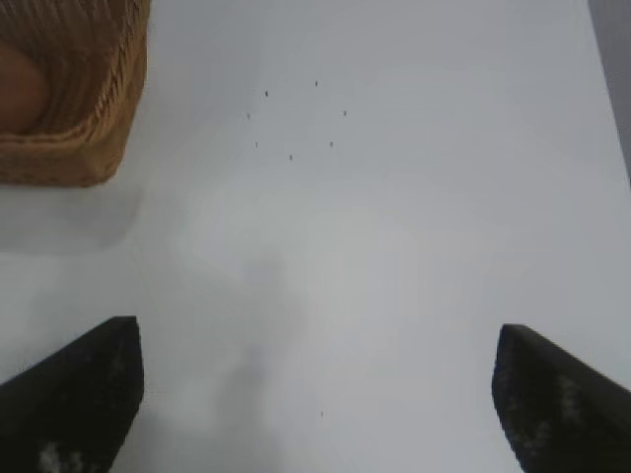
Check: pixel column 242, row 195 nearer than 80 centimeters to camera?
Yes
Can you measure pixel column 279, row 367 to pixel column 275, row 95 (cm)?
21.6 centimeters
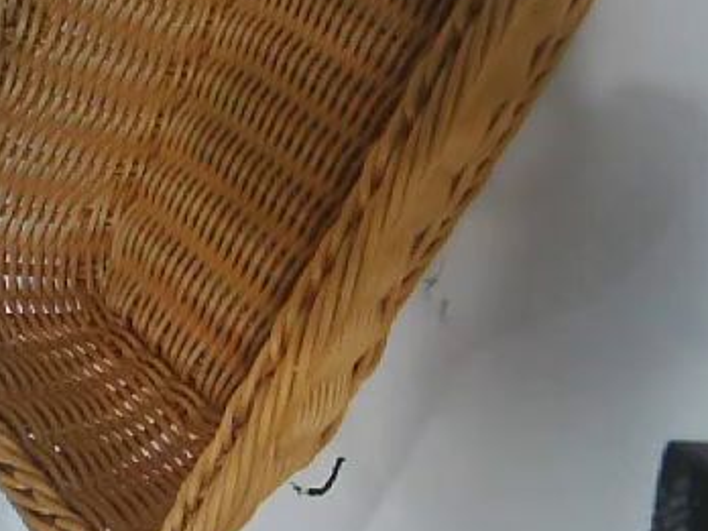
Check: pixel column 572, row 216 nearer than 26 centimeters to camera?
No
Can you measure pixel column 102, row 27 to pixel column 161, row 352 (cm)?
12.2 centimeters
